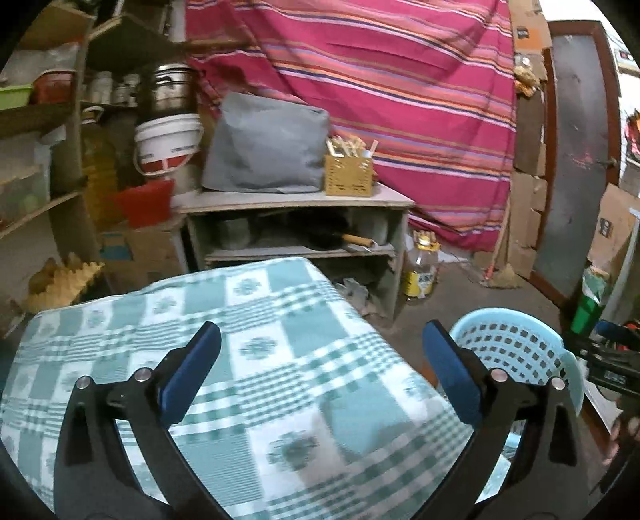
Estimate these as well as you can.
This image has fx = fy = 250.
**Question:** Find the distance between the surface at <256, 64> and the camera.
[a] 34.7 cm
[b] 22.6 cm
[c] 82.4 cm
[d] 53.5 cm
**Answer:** c

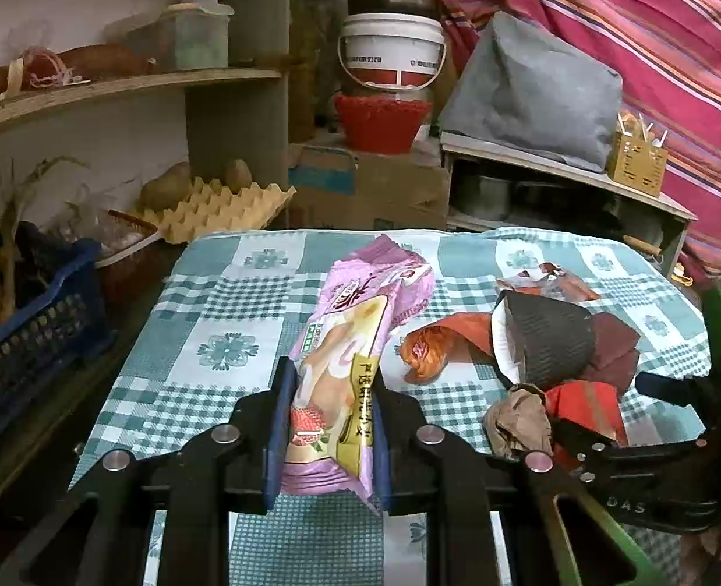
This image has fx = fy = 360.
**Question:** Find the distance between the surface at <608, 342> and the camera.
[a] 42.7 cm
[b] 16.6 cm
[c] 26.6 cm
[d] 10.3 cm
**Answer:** c

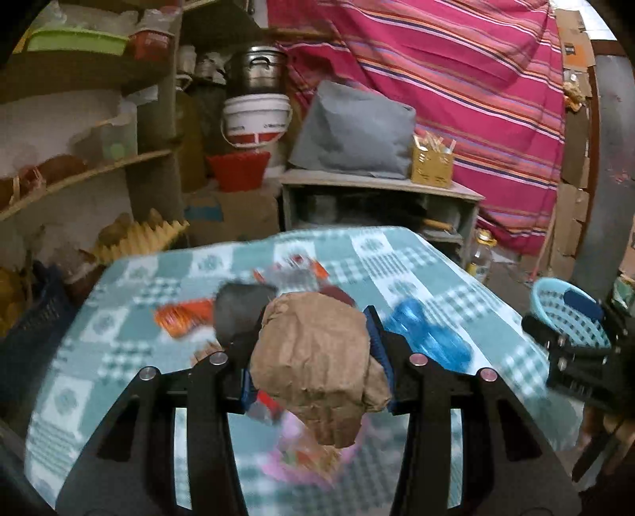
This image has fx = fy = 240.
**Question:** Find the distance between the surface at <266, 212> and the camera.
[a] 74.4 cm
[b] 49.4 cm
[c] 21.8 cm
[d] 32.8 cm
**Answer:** a

